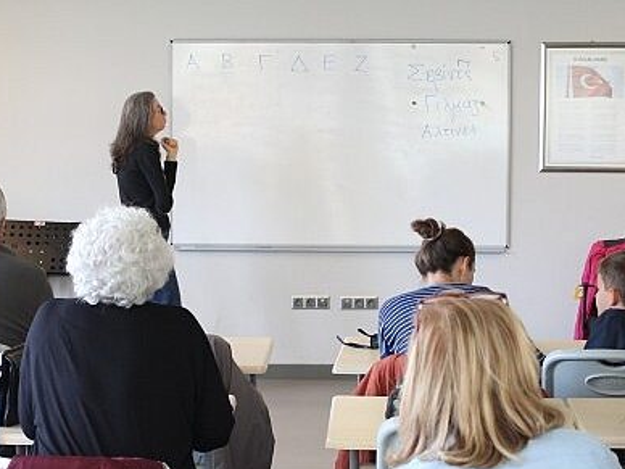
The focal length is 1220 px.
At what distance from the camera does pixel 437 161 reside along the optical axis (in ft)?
23.0

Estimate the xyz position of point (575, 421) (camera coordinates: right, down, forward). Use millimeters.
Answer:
(680, 483, 3153)

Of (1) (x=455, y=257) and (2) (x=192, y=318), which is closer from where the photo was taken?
(2) (x=192, y=318)

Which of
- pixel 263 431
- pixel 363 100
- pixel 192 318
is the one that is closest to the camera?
pixel 192 318

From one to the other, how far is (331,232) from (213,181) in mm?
745

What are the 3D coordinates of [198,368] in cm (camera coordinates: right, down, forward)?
(-27, 31, 286)

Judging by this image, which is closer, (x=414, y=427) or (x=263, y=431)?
(x=414, y=427)

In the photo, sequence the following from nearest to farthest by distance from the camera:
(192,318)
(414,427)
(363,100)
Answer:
(414,427), (192,318), (363,100)

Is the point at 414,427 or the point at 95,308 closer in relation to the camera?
the point at 414,427

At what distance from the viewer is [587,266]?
270 inches

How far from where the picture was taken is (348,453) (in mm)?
3294

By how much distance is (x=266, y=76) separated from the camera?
22.8 feet

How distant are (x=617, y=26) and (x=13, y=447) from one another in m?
4.75

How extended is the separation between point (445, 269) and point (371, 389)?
2.24ft

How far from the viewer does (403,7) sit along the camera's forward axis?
6945 mm

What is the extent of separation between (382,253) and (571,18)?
1719mm

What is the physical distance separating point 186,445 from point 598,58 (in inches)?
186

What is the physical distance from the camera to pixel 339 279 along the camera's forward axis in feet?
23.4

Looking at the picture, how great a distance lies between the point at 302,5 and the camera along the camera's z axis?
6.95 m

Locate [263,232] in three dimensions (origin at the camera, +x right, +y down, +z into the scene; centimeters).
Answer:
(-29, -1, 707)

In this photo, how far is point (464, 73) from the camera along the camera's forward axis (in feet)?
22.8

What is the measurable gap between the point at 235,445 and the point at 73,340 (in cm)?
95

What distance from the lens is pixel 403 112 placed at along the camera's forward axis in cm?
698
